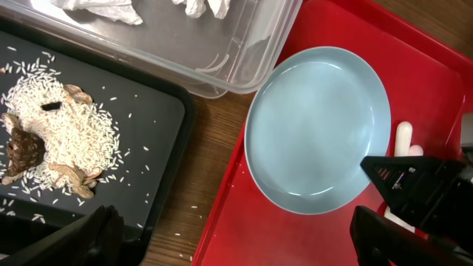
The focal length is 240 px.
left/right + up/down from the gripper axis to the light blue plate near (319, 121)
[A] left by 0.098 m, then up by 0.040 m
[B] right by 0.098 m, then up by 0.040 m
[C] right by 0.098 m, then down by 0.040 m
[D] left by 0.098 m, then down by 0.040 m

[C]

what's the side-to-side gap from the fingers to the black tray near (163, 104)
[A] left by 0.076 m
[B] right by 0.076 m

[A]

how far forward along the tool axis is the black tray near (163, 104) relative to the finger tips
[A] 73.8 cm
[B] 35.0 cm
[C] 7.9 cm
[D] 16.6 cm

[D]

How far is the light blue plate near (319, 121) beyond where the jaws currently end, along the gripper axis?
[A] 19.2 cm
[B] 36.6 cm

[A]

